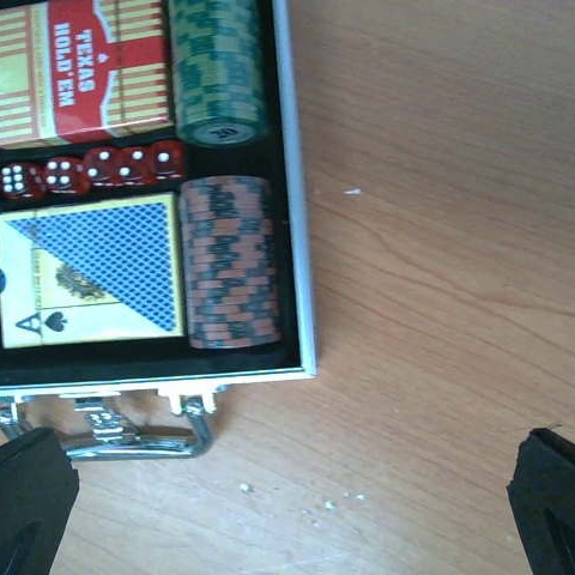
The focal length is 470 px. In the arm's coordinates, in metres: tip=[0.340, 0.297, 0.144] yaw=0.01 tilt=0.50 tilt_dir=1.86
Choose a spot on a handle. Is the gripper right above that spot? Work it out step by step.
Handle: at (117, 440)
Going straight down, the gripper lands at: (331, 366)
Gap right in the image ≈ -0.103 m
Gap up in the image ≈ -0.038 m
Image right, in the arm's axes = (cos(yaw), sin(yaw)) = (cos(0.01), sin(0.01)) = (1.000, 0.010)
Image up, in the arm's axes = (-sin(yaw), cos(yaw)) = (-0.010, 1.000)
Move = gap right × image right + gap up × image up = -0.103 × (1.000, 0.010) + (-0.038) × (-0.010, 1.000) = (-0.103, -0.039) m
Goal = tip + move = (0.340, 0.297) + (-0.103, -0.039) = (0.237, 0.258) m
Length of the move = √((-0.103)² + (-0.039)²) = 0.110 m
Lined up (within 0.02 m)? 0.110 ≥ 0.02, so no
